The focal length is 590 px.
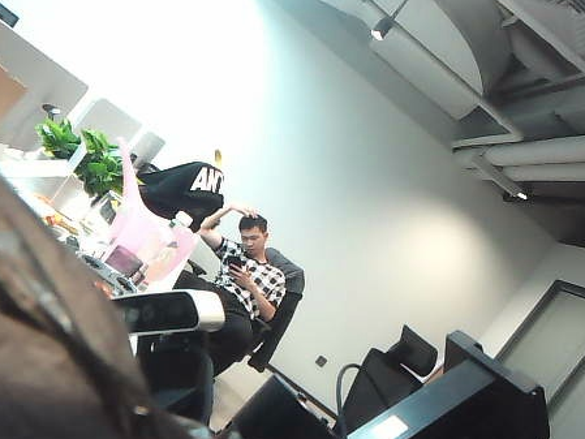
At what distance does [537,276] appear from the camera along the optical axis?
5.782 meters

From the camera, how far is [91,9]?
465.4 cm

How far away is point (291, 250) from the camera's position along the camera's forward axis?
5144 mm

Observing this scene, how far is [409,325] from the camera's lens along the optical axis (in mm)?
5486

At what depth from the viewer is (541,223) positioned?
594.0cm

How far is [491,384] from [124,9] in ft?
15.938

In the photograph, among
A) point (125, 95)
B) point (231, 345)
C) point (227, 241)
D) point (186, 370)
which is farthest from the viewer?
point (125, 95)

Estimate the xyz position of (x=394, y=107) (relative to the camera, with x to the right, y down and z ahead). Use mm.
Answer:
(928, -1025, 5440)

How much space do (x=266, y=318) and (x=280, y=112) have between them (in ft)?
6.731

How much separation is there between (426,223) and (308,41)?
1.985m

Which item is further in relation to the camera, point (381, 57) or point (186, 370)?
point (381, 57)

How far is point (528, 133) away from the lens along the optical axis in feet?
15.944

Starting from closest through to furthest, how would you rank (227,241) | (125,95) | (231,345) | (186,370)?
(186,370) → (231,345) → (227,241) → (125,95)

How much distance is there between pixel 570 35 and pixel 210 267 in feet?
8.980

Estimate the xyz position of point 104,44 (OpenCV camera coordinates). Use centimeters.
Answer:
(-149.4, -139.1, 468.2)

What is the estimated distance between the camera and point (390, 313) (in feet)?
17.818

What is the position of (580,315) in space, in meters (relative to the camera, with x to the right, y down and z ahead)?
(2.398, 0.805, 5.039)

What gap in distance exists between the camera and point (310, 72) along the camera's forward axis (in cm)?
520.9

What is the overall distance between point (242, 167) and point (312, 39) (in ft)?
4.245

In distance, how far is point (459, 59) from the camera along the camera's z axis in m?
4.659

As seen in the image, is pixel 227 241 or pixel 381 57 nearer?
pixel 227 241

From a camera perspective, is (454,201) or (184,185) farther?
(454,201)

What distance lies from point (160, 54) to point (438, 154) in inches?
104.84
